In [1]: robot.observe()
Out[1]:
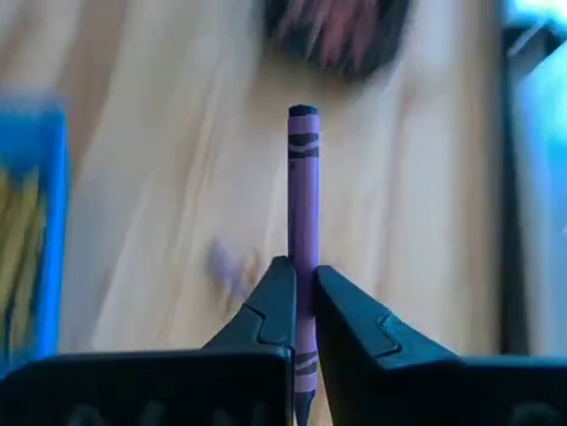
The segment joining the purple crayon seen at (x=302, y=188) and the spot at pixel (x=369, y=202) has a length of 20.4 cm.
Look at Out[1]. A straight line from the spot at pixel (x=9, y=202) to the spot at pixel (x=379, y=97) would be 28.2 cm long.
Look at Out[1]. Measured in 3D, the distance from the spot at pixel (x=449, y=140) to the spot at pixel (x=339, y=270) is 15.4 cm.
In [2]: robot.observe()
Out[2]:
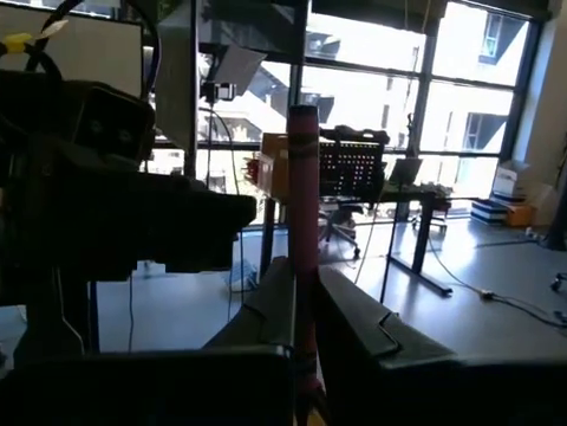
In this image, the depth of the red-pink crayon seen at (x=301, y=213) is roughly 10.0 cm.
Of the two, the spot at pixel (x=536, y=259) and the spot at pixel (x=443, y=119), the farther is the spot at pixel (x=443, y=119).
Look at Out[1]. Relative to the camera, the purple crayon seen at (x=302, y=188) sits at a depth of 9.9 cm.
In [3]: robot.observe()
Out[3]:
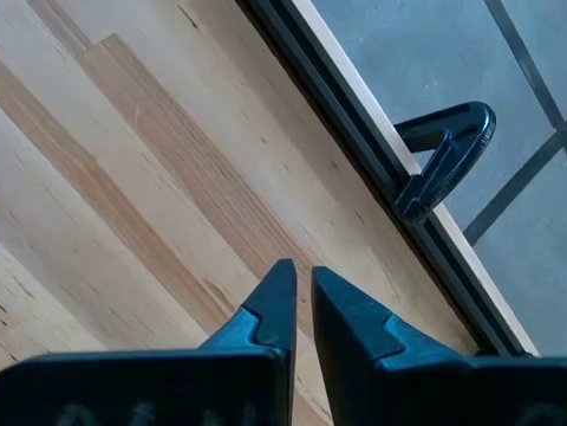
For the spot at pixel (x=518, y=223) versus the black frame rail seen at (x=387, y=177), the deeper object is the spot at pixel (x=518, y=223).
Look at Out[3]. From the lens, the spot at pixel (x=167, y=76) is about 21.7 cm away.
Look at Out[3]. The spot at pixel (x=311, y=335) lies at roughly 25.1 cm from the camera.
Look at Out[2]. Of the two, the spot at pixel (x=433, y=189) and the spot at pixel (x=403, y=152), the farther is the spot at pixel (x=403, y=152).
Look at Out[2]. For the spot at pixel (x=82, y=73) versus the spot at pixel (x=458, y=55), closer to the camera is the spot at pixel (x=82, y=73).
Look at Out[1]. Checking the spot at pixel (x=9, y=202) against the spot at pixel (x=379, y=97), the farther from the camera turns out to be the spot at pixel (x=379, y=97).
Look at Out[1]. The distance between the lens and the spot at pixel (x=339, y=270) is 27.3 cm.
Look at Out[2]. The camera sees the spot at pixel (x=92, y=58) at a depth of 272.1 cm.
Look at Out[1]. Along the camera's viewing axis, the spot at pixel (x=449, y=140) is 32.8 cm out.
